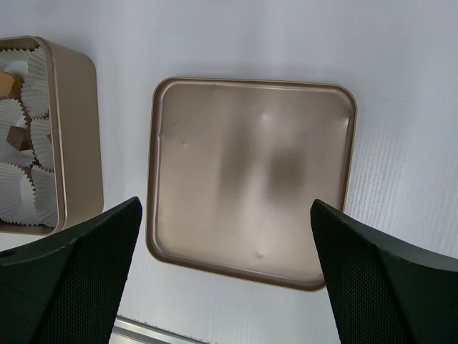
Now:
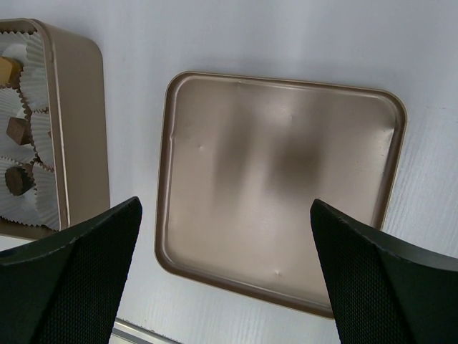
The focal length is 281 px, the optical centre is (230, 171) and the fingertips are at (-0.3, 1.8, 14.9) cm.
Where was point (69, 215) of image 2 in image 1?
[66, 213]
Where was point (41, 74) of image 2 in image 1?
[40, 85]
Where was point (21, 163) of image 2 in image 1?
[21, 166]
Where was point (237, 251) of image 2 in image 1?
[222, 237]
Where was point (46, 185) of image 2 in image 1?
[44, 186]
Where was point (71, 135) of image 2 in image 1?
[69, 138]
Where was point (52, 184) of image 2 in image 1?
[50, 185]
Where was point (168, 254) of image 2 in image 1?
[159, 244]
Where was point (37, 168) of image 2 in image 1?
[36, 171]
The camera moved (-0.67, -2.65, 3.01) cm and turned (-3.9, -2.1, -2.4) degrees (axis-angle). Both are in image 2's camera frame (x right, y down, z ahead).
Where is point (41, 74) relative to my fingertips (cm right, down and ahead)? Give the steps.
In image 1: (40, 85)
Lens distortion: small
With the camera's turn undone = (40, 85) rotated by (3.9, 2.1, 2.4) degrees = (54, 58)
Disparity in y = 58 - 74 = -16 px
Pixels from centre = 58 - 171 = -113 px
Depth = (focal length × move down - pixels from centre × move ahead) / disparity = (281 × (-2.65) - (-113) × 3.01) / (-16) = (-744.65 - (-340.13)) / (-16) = -404.52 / (-16) = 25.3 cm
Right of the camera ≈ -17.2 cm
Down from the camera ≈ -8.9 cm
Offset = (right, down, depth) - fingertips = (-17.2, -8.9, 25.3) - (-0.3, 1.8, 14.9) = (-16.9, -10.7, 10.4) cm
Would closing now pinch that exact spot? no
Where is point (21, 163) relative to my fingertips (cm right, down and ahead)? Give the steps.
In image 1: (21, 166)
Lens distortion: small
With the camera's turn undone = (21, 166) rotated by (3.9, 2.1, 2.4) degrees = (36, 139)
Disparity in y = 139 - 163 = -24 px
Pixels from centre = 139 - 171 = -32 px
Depth = (focal length × move down - pixels from centre × move ahead) / disparity = (281 × (-2.65) - (-32) × 3.01) / (-24) = (-744.65 - (-96.32)) / (-24) = -648.33 / (-24) = 27.0 cm
Right of the camera ≈ -20.3 cm
Down from the camera ≈ -0.8 cm
Offset = (right, down, depth) - fingertips = (-20.3, -0.8, 27.0) - (-0.3, 1.8, 14.9) = (-20.0, -2.6, 12.1) cm
Would closing now pinch that exact spot? no
